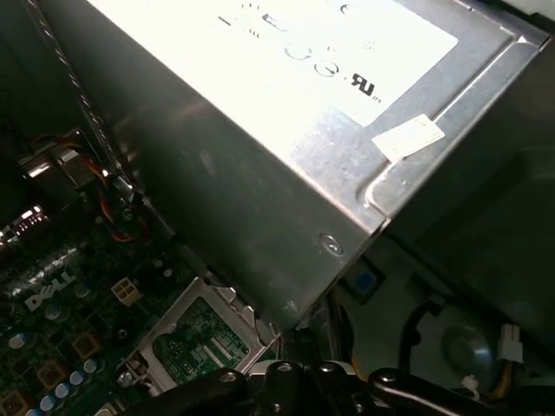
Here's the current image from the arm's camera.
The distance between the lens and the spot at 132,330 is 7 inches.
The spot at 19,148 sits 5 inches from the camera.
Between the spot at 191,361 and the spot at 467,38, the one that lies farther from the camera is the spot at 191,361.
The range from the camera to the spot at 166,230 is 8 inches.
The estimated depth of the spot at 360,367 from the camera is 8 inches.
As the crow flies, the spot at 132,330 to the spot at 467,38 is 8 inches.
